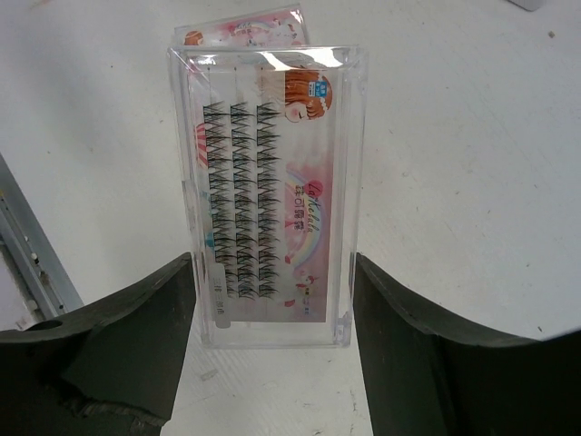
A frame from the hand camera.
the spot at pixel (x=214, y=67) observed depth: 11.4 centimeters
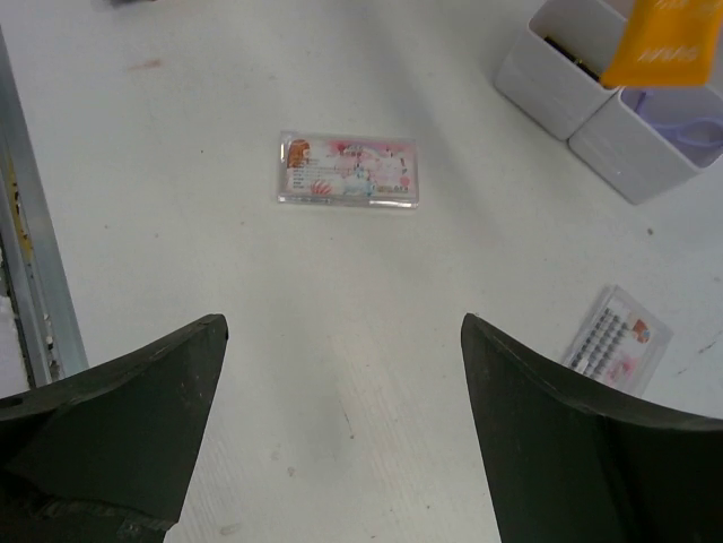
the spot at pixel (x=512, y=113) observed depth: 42.5 centimeters
